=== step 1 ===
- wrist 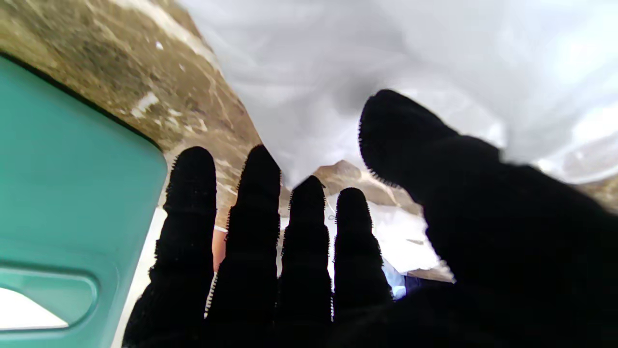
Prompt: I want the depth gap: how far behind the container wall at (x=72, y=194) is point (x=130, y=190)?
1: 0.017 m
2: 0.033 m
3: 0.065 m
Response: 2

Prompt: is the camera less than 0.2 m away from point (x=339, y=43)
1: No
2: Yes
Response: 2

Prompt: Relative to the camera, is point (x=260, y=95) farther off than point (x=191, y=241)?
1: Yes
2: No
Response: 1

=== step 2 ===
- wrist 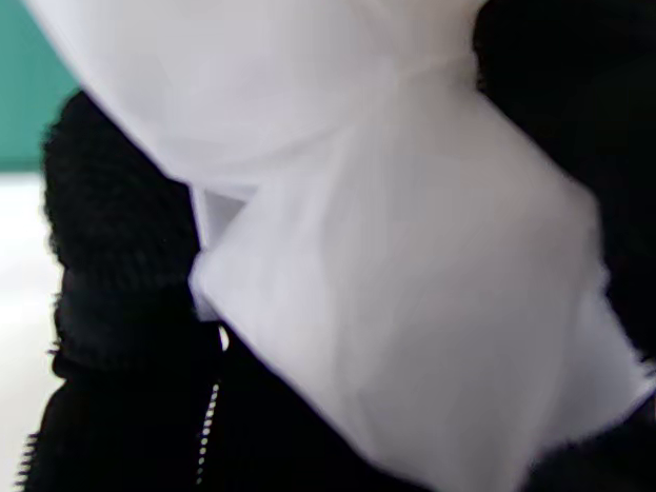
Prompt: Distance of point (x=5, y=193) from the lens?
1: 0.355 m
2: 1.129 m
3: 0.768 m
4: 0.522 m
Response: 4

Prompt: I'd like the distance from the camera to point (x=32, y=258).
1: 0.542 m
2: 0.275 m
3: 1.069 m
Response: 1

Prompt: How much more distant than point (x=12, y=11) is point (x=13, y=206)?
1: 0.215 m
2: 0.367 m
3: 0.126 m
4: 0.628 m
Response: 2

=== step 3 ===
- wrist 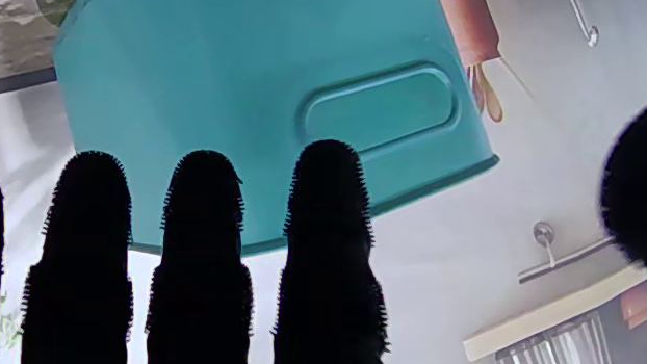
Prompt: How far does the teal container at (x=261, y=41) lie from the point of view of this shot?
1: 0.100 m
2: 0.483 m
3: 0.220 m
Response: 3

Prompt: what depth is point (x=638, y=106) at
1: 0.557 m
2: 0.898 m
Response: 2

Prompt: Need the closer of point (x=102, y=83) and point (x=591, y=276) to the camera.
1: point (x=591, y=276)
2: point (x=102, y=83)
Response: 2

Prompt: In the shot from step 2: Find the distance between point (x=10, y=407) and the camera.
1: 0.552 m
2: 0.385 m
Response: 1

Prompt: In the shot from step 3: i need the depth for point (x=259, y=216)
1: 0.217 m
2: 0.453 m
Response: 1

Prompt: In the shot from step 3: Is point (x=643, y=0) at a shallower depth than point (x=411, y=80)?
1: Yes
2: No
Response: 2

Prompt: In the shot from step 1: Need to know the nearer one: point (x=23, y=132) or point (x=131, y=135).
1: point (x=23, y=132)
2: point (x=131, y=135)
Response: 1

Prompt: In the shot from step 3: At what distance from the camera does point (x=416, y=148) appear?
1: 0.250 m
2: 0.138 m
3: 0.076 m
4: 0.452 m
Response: 1

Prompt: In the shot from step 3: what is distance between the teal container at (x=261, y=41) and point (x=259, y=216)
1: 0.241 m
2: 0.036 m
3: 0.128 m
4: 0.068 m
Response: 4

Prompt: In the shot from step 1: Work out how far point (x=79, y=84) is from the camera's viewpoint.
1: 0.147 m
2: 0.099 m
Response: 1

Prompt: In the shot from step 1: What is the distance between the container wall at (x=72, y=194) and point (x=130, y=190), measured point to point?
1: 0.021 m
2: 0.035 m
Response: 2

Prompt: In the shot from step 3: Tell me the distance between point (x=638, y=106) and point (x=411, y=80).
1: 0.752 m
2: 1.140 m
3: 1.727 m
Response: 1

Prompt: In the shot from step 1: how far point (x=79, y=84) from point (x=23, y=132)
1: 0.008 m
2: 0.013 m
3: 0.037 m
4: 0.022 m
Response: 3

